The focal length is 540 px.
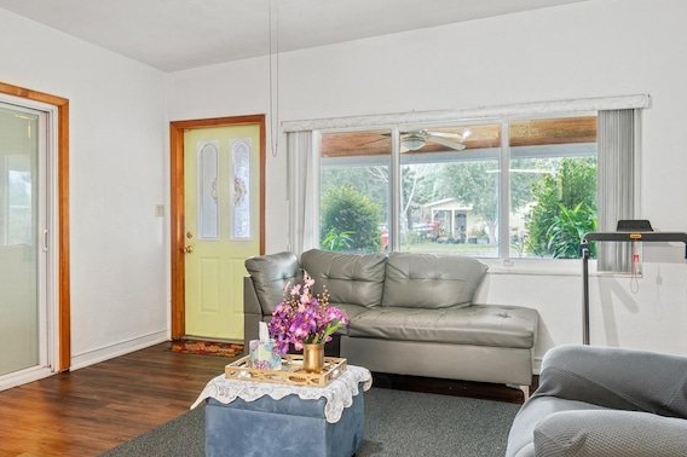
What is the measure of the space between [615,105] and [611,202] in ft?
2.21

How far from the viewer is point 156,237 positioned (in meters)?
5.24

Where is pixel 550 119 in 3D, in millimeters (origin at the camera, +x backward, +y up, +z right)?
(-4046, 823, 1559)

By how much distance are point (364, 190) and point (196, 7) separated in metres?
1.94

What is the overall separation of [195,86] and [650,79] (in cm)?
389

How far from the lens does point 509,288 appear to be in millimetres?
4086

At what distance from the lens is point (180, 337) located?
535cm

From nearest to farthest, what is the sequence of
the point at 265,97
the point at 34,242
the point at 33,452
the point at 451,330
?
the point at 33,452
the point at 451,330
the point at 34,242
the point at 265,97

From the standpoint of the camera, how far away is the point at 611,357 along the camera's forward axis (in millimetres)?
2041

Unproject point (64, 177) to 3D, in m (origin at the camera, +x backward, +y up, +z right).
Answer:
(-4.21, 0.40, -2.19)

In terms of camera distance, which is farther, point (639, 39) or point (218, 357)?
point (218, 357)

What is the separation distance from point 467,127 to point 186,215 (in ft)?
9.41

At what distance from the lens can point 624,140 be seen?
3783mm

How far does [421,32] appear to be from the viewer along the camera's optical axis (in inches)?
171

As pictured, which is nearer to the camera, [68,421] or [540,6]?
[68,421]

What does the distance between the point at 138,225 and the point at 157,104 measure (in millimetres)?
1222

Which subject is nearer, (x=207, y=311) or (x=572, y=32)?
(x=572, y=32)

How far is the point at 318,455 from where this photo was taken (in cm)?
219

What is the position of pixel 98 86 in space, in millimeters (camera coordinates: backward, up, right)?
(-4570, 1211, -2088)

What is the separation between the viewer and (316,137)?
15.7 ft

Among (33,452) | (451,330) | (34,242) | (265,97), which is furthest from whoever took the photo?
(265,97)

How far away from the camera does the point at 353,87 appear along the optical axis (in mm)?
4604

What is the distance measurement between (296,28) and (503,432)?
10.7ft
